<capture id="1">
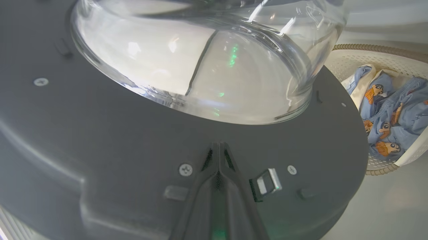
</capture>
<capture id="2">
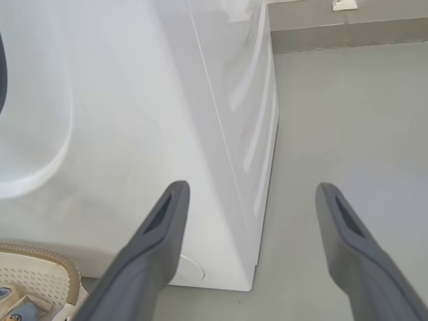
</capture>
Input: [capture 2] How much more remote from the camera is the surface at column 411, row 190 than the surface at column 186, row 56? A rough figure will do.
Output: About 28 cm.
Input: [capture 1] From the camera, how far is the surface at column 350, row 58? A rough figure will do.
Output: About 40 cm.
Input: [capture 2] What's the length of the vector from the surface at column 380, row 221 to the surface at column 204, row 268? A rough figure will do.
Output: About 28 cm.
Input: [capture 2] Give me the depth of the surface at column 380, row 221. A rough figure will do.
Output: About 48 cm.
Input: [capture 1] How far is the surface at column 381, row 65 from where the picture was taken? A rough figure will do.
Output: About 36 cm.
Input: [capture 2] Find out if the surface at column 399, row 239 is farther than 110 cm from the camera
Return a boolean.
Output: False
